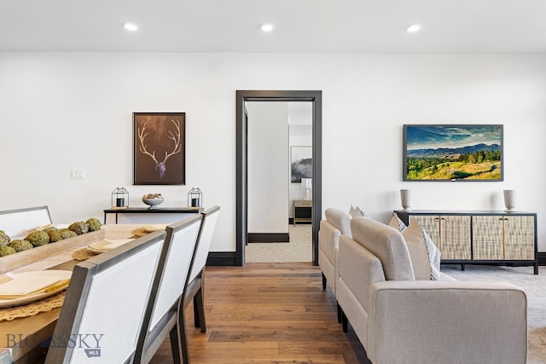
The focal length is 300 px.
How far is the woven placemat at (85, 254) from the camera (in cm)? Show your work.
Edge pixels: (72, 259), (93, 252)
True span ~ 11.1 cm
Span in pixels = sqrt((93 - 72)**2 + (259 - 252)**2) = 22 px
Distance from the camera = focal length * true span / span in pixels = 300 * 11.1 / 22 = 151.4 cm
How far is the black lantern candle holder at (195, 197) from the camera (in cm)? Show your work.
Edge pixels: (195, 187), (195, 207)
True span ~ 24.6 cm
Span in pixels = 207 - 187 = 20 px
Distance from the camera = focal length * true span / span in pixels = 300 * 24.6 / 20 = 369.0 cm
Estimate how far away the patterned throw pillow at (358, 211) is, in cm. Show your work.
Edge pixels: (348, 211), (366, 215)
True span ~ 15.5 cm
Span in pixels = sqrt((366 - 348)**2 + (215 - 211)**2) = 18 px
Distance from the camera = focal length * true span / span in pixels = 300 * 15.5 / 18 = 258.3 cm
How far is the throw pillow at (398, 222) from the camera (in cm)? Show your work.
Edge pixels: (391, 217), (402, 231)
True span ~ 11.9 cm
Span in pixels = sqrt((402 - 391)**2 + (231 - 217)**2) = 18 px
Distance from the camera = focal length * true span / span in pixels = 300 * 11.9 / 18 = 198.3 cm
